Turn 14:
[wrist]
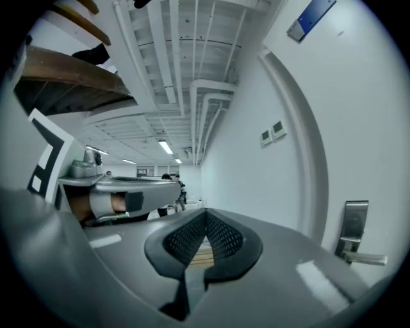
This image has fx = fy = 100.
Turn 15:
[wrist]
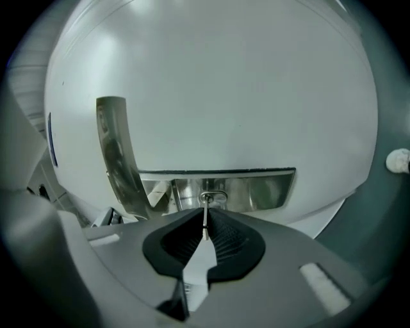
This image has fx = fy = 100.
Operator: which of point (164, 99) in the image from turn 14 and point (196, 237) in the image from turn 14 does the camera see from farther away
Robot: Point (164, 99) in the image from turn 14.
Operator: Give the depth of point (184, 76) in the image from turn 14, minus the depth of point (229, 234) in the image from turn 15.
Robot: 36.4 inches.
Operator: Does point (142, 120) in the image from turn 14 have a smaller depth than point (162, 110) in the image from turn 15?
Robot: No.
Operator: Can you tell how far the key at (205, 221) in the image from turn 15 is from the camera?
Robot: 3.8 inches.
